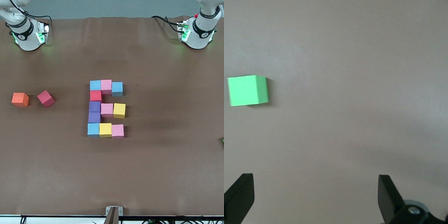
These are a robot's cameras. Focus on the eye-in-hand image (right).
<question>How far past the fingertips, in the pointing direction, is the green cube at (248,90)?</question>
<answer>287 mm</answer>
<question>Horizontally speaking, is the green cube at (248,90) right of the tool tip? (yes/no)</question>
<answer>no</answer>
